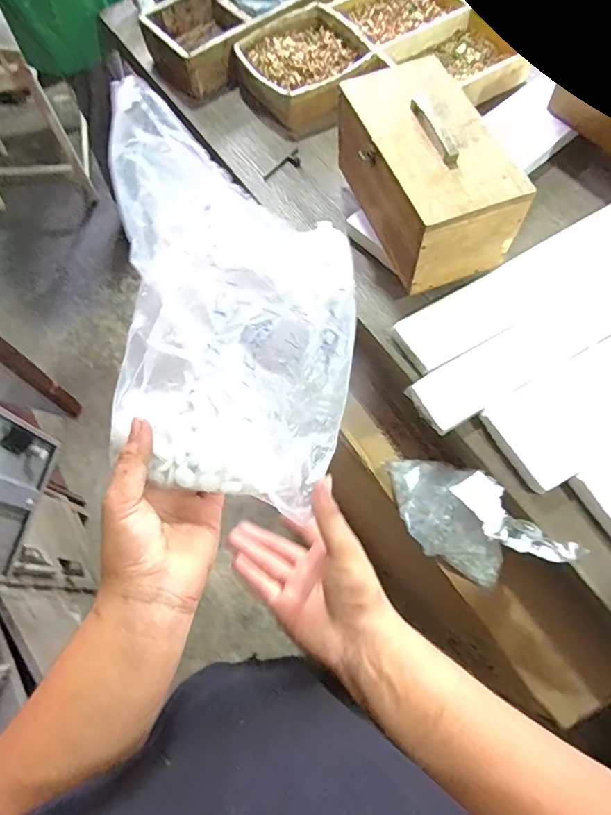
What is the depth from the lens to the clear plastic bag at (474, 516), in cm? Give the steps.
Edge pixels: (387, 464), (585, 552)
Physical span across the view ≈ 35.1 cm
Apparent span = √((585 - 387)² + (552 - 464)²) = 217 px
Focal length ≈ 480 px
Distance = focal length · physical span / apparent span = 480 · 35.1 / 217 = 77.6 cm
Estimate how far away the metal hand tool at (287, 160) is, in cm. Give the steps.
Edge pixels: (263, 180), (299, 151)
Physical span across the view ≈ 9.9 cm
Apparent span = √((299 - 263)² + (180 - 151)²) = 46 px
Distance = focal length · physical span / apparent span = 480 · 9.9 / 46 = 103.3 cm
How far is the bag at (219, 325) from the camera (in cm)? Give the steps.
Edge pixels: (156, 95), (156, 484)
Physical span across the view ≈ 31.1 cm
Apparent span = 484 - 95 = 389 px
Distance = focal length · physical span / apparent span = 480 · 31.1 / 389 = 38.4 cm
